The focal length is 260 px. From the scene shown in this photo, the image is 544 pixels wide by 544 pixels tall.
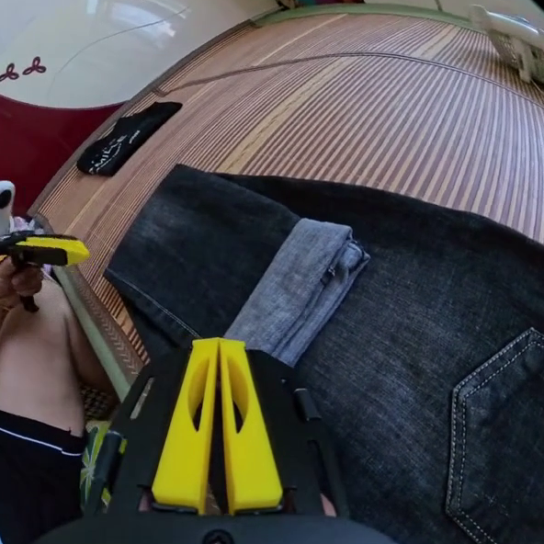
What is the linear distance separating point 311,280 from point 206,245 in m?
0.178

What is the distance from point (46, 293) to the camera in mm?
657

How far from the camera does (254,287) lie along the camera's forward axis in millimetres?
314

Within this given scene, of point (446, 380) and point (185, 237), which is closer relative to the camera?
point (446, 380)

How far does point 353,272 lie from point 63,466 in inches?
31.73

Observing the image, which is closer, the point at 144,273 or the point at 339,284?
the point at 339,284

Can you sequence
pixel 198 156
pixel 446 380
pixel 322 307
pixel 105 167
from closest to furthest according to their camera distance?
pixel 446 380, pixel 322 307, pixel 198 156, pixel 105 167

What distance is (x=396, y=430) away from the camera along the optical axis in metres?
0.189

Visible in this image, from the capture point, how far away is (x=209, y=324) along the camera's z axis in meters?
0.314

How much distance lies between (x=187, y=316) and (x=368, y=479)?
288mm

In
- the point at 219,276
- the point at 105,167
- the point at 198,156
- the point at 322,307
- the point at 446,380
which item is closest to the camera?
the point at 446,380

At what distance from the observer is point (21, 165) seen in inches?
37.23

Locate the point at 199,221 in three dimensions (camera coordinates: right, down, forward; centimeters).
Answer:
(-10.9, -8.1, 39.8)

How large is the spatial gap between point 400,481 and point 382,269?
8.23 inches

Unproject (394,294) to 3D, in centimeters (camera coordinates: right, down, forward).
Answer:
(12.9, 1.7, 26.1)

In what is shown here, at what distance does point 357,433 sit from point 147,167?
824 millimetres

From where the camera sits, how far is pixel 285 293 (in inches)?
10.69

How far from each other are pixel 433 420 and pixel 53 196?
170.8 centimetres

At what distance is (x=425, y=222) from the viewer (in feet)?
0.914

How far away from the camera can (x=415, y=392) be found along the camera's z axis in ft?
0.664

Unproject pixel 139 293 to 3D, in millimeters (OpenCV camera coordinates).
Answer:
(-215, 27, 388)

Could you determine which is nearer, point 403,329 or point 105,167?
point 403,329

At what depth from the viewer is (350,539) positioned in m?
0.034
